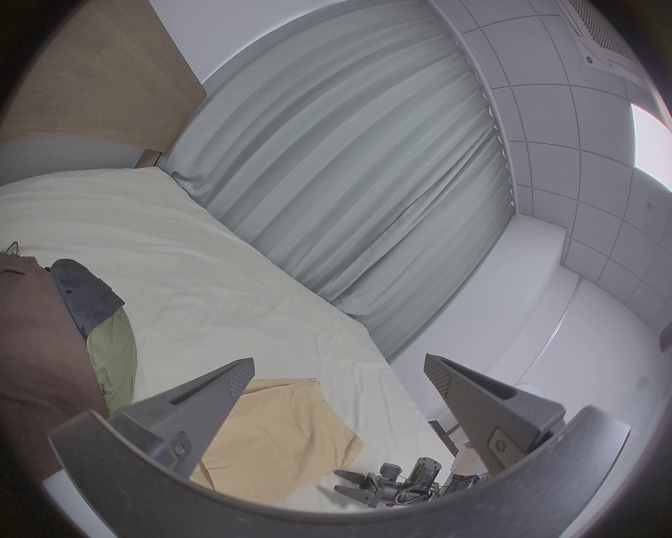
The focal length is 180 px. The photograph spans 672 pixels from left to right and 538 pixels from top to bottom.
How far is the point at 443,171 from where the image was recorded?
4.144 feet

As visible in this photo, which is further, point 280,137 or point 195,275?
point 280,137

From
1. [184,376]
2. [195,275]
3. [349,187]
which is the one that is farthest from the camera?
[349,187]

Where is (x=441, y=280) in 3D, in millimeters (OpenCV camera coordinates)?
(1134, 120, 1791)

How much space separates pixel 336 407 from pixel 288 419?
0.215 m

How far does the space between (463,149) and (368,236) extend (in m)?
1.226

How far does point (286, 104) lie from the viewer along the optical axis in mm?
770

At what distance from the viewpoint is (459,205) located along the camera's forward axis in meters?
1.438

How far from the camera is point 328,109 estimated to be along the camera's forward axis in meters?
0.851

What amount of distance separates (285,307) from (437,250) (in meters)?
1.467

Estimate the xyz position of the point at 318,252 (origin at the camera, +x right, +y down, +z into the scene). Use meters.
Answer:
(-0.122, -0.118, 1.259)

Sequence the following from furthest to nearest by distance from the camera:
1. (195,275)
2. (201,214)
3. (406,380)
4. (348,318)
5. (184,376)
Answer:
(406,380), (348,318), (201,214), (195,275), (184,376)

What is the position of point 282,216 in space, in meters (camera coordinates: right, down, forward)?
(-0.329, -0.329, 1.076)

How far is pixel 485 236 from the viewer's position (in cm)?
176.9

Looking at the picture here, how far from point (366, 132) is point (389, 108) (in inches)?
10.23

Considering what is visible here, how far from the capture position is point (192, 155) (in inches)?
27.35

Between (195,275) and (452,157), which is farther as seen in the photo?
(452,157)

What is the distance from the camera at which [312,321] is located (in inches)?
35.31

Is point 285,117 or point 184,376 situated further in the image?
point 285,117

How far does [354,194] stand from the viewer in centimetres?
114.3

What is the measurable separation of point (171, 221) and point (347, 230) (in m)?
1.011

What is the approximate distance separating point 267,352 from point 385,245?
44.26 inches

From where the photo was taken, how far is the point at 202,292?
1.420 feet
